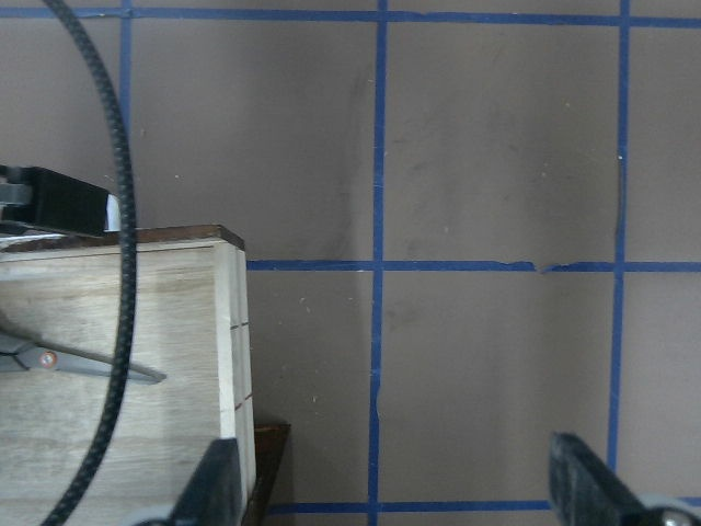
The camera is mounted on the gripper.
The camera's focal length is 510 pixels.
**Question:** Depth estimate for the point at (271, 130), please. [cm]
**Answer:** Roughly 48.6 centimeters from the viewpoint.

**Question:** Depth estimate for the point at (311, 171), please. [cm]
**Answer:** Roughly 48.9 centimeters from the viewpoint.

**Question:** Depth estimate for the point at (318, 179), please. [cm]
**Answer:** Roughly 48.9 centimeters from the viewpoint.

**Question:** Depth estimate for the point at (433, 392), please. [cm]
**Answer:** Roughly 50.0 centimeters from the viewpoint.

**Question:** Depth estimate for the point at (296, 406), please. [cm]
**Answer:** Roughly 49.7 centimeters from the viewpoint.

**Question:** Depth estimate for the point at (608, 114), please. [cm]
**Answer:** Roughly 49.5 centimeters from the viewpoint.

